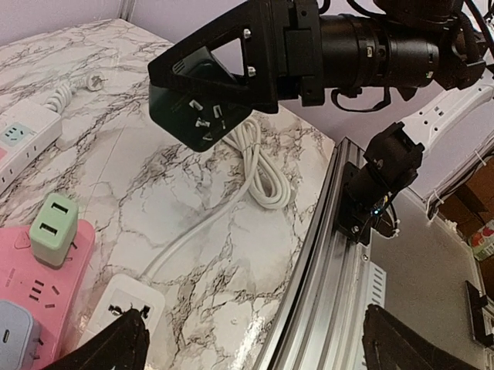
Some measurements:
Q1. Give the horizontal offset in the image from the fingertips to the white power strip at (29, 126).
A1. Left 25.9 centimeters

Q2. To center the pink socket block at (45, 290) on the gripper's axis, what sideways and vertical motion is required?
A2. Left 15.5 centimeters, then down 4.0 centimeters

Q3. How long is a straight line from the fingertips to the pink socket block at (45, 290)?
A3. 16.3 centimeters

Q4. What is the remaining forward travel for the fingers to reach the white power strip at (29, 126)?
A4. 16.8 centimeters

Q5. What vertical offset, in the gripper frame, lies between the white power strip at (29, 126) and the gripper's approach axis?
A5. Up 6.2 centimeters

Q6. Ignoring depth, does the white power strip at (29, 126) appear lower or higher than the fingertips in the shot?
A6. Higher

